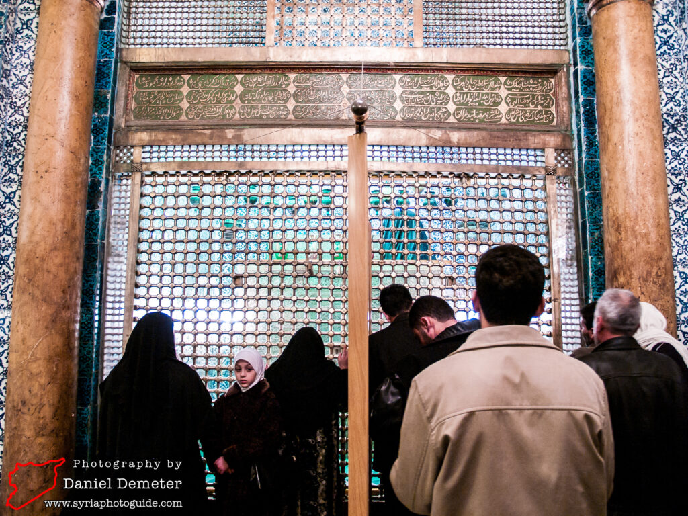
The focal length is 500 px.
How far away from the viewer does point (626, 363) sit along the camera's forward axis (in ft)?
5.14

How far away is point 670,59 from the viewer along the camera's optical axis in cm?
348

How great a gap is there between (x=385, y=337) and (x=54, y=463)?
6.65ft

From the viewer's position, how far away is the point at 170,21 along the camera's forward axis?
12.4 feet

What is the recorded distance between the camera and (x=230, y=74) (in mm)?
3684

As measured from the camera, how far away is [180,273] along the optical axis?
3.39 meters

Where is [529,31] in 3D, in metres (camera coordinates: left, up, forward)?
(-1.38, 1.69, 3.74)

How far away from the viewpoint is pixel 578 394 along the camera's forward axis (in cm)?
106

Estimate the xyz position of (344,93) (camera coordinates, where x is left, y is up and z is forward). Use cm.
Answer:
(0, 119, 363)

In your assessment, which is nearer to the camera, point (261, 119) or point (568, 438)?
point (568, 438)

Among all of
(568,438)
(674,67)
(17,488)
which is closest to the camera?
(568,438)

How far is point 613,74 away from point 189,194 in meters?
2.92

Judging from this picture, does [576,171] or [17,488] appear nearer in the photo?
[17,488]

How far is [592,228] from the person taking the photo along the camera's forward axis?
3.35 meters

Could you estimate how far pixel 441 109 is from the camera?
362 centimetres

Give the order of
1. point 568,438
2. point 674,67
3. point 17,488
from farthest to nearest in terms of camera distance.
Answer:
point 674,67 → point 17,488 → point 568,438

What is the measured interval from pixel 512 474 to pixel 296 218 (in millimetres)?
2617

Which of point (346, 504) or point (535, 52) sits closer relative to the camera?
point (346, 504)

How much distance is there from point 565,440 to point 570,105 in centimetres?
320

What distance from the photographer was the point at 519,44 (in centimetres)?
372

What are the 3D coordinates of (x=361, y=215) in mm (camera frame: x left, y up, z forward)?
(-52, 130, 1530)

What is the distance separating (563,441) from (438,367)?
0.95 ft

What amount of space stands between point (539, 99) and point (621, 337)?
2533 millimetres
